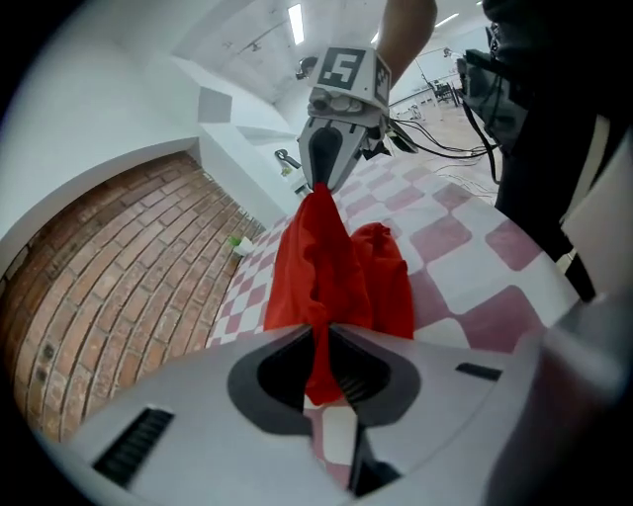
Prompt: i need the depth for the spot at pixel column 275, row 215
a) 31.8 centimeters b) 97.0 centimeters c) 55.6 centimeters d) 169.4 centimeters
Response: b)

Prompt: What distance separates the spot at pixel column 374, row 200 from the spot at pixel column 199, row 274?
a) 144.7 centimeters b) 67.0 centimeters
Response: b)

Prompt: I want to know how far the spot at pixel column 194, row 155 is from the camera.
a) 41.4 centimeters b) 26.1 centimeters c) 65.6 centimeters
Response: c)

